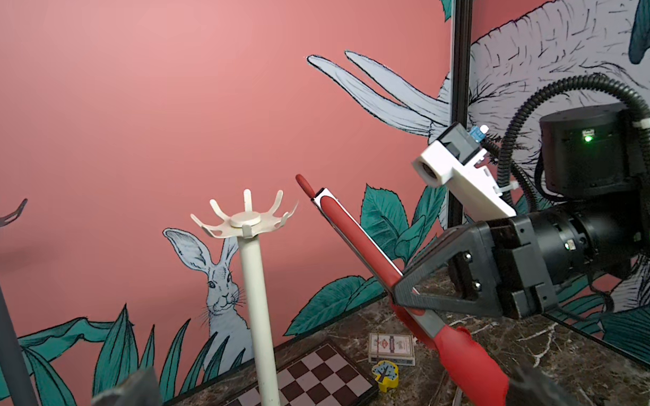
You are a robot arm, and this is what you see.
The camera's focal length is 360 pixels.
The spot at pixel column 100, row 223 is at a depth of 22.4 in.
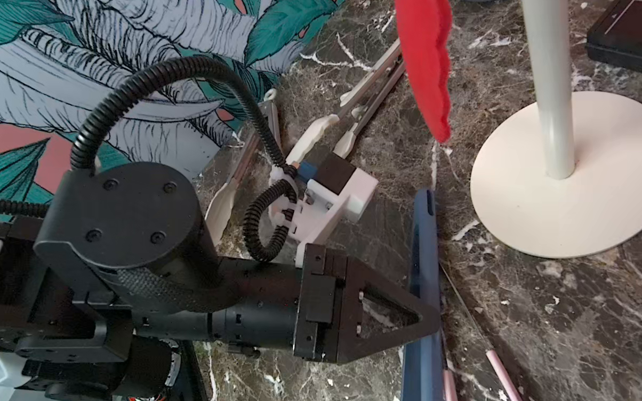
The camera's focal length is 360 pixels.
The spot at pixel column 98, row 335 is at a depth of 8.7 in.
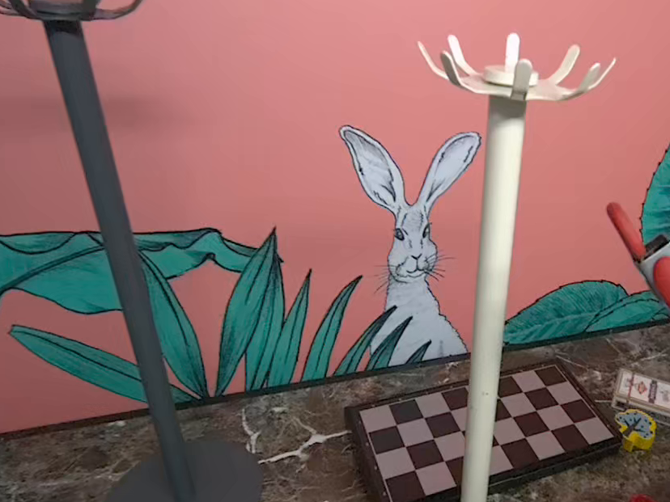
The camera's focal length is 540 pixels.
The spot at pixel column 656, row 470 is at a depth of 20.5 in.
